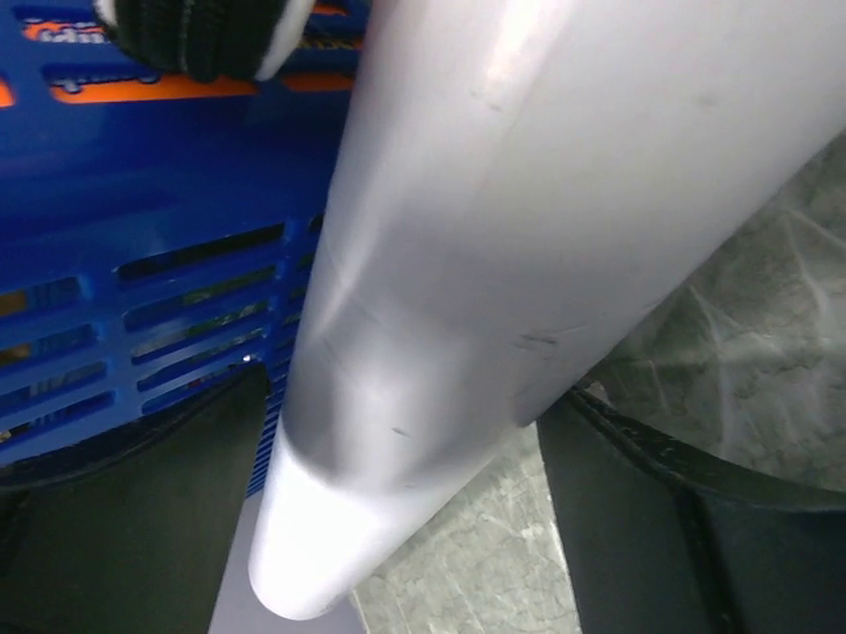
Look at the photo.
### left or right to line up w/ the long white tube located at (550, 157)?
right

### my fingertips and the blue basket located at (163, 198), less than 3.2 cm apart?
No.

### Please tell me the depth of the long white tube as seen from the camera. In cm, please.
6.4

